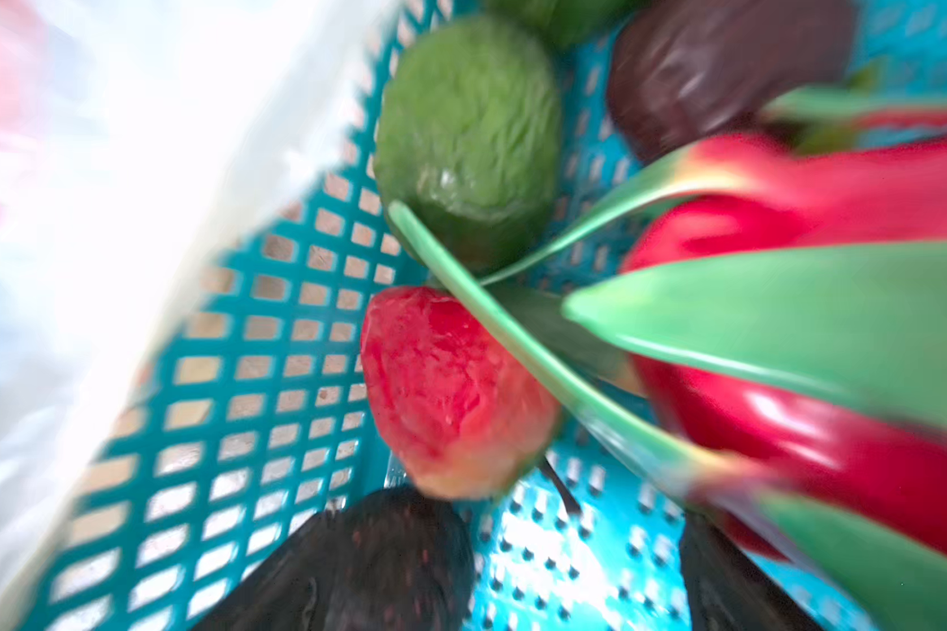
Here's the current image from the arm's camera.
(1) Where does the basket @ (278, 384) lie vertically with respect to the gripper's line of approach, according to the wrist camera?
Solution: 1.5 centimetres up relative to the gripper axis.
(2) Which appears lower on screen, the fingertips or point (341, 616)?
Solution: In the camera image, point (341, 616) appears lower than the fingertips.
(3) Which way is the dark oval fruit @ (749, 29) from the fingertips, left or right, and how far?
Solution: 5.8 centimetres to the right to line up with the dark oval fruit @ (749, 29).
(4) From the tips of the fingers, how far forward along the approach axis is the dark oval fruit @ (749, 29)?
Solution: The dark oval fruit @ (749, 29): 5.1 centimetres.
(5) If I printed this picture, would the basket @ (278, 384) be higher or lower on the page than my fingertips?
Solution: The basket @ (278, 384) is higher in the picture.
